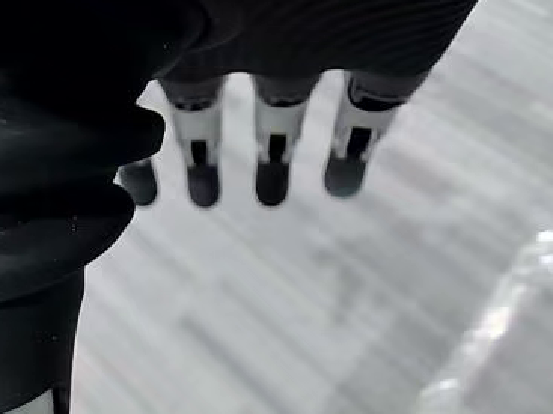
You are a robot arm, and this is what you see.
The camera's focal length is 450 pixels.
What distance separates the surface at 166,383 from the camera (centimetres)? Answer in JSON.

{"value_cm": 51.8}

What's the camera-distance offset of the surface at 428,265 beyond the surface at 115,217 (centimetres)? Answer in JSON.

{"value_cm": 51.5}

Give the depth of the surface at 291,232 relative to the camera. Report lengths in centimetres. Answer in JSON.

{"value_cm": 59.6}

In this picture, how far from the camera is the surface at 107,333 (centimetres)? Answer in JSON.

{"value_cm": 54.3}

